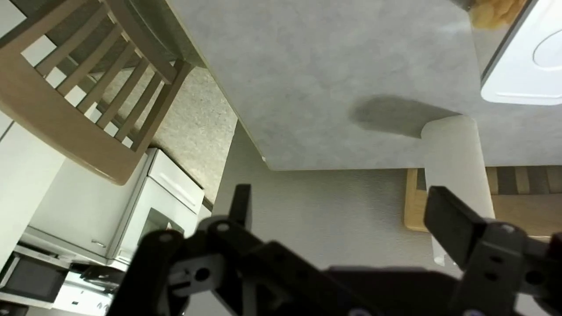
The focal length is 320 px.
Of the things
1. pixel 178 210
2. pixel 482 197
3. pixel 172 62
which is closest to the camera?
pixel 482 197

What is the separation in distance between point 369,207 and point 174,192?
2185mm

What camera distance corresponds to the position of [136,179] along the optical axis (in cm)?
251.9

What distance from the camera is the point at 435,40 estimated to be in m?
0.523

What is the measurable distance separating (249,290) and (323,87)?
596 mm

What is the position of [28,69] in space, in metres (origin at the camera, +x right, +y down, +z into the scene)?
(-0.593, -0.211, 0.756)

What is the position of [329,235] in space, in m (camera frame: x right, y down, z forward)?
(0.134, 0.213, 0.902)

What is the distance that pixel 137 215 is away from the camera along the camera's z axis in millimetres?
2408

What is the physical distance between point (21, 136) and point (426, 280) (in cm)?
174.1

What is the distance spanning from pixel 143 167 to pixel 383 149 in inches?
87.76

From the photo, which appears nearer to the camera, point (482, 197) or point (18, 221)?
point (482, 197)

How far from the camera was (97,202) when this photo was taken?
2227 mm

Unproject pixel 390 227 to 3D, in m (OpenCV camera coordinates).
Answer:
(0.288, 0.180, 0.856)

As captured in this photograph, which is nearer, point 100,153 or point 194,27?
point 194,27

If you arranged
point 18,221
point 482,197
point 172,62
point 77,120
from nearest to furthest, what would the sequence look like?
point 482,197, point 77,120, point 172,62, point 18,221

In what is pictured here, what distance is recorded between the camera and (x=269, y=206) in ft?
3.294

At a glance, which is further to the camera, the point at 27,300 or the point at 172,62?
the point at 27,300

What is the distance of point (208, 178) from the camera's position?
292.9 centimetres

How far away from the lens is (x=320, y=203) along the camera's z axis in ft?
3.130

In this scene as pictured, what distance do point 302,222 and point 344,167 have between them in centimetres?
20.1

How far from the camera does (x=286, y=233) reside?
947 millimetres

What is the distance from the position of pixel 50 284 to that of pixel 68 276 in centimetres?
18.1

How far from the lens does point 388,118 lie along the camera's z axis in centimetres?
70.3
